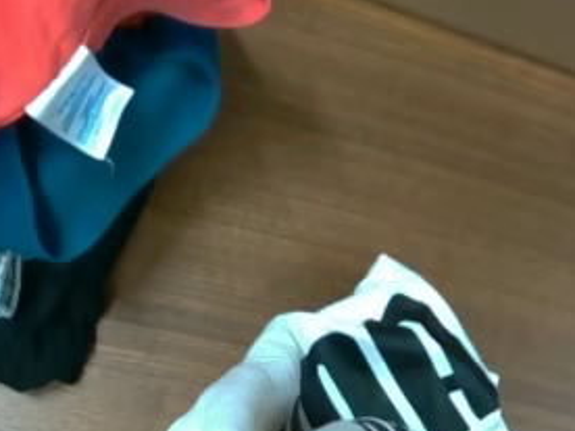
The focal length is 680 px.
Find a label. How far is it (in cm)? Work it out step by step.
Location: (82, 103)
Endpoints: (54, 78), (113, 131)
Size in pixels = sqrt((113 - 54)^2 + (131 - 78)^2) = 79 px
Real size: about 3.2 cm
Depth = focal length * real size / size in pixels = 680 * 3.2 / 79 = 27.5 cm
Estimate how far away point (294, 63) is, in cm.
42.6
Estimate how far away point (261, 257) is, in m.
0.396
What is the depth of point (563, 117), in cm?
45.7
